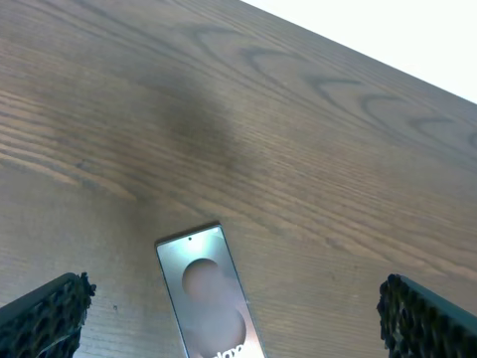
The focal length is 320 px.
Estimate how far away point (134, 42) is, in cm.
41.6
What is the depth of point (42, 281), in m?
0.301
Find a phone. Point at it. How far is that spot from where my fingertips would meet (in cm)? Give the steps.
Where the fingertips would meet: pixel (232, 293), depth ≈ 9.5 cm
Phone: pixel (217, 327), depth ≈ 33.7 cm
Forward = object depth − fingertip depth = 33.7 − 9.5 = 24.2 cm
Right of the fingertips ≈ -1.9 cm
Down from the fingertips ≈ 12.2 cm
Distance = √(forward² + right² + down²) = √(24.2² + (-1.9)² + 12.2²) = 27.2 cm
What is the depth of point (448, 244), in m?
0.487
